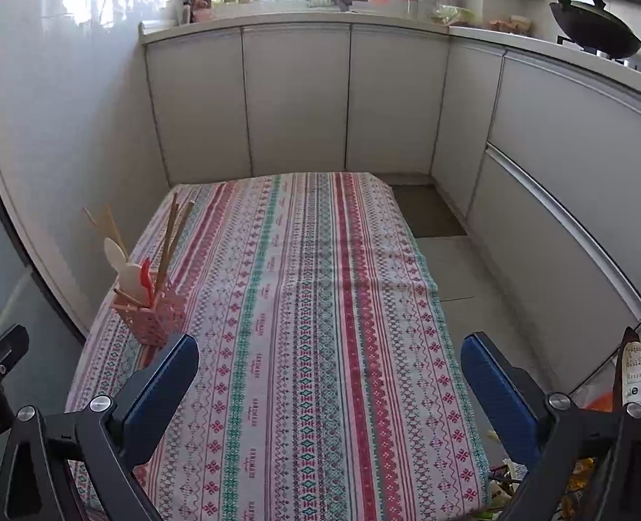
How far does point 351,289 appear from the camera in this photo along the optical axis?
20.84 inches

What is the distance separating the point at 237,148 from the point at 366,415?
3.782 feet

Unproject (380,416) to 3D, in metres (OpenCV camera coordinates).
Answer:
(0.076, 0.204, 0.367)

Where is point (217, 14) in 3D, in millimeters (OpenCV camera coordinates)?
(-566, -1293, 1218)

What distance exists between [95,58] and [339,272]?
936mm

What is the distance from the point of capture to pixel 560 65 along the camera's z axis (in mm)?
461

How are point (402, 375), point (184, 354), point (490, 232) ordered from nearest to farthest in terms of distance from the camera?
point (184, 354)
point (402, 375)
point (490, 232)

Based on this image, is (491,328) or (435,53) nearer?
(491,328)

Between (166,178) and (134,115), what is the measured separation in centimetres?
38.3

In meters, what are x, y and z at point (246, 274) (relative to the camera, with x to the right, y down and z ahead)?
(-0.136, 0.026, 0.565)

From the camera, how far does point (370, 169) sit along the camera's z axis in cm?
133.3

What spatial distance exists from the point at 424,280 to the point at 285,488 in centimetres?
40.6

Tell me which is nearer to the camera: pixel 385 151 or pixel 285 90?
pixel 285 90

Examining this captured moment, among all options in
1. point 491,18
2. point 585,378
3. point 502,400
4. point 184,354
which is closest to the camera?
point 502,400

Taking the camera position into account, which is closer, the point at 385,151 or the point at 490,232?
the point at 490,232

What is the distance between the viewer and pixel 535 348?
71.2cm

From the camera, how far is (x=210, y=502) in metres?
0.27

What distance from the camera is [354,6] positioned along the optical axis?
1.23 metres

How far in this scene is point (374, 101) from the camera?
1120mm

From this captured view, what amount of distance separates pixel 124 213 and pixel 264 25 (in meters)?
0.83

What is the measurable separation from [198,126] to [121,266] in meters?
0.96

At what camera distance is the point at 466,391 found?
383 mm

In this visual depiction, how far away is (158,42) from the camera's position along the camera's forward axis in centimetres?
86.5
